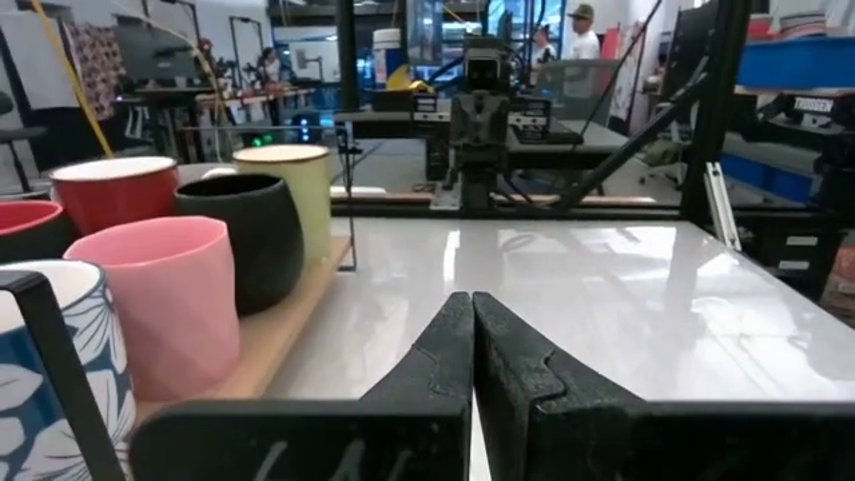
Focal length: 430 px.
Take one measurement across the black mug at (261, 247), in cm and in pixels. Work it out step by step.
Physical size ≈ 12.6 cm
Edges: (219, 176), (289, 293)
Apparent size = √((289 - 219)² + (293 - 176)²) = 136 px
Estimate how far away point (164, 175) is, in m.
0.385
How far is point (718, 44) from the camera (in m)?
0.628
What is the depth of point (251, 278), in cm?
35.5
